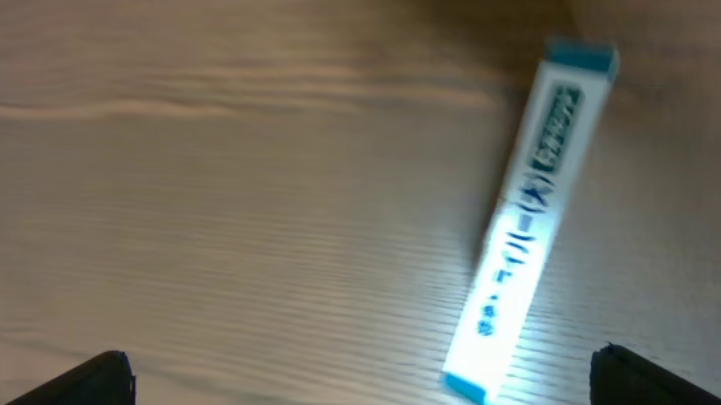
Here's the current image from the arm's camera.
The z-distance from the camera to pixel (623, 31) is 0.190 metres.
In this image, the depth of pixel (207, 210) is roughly 0.285 metres.
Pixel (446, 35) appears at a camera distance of 0.217 metres.
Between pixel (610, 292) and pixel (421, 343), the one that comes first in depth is pixel (610, 292).
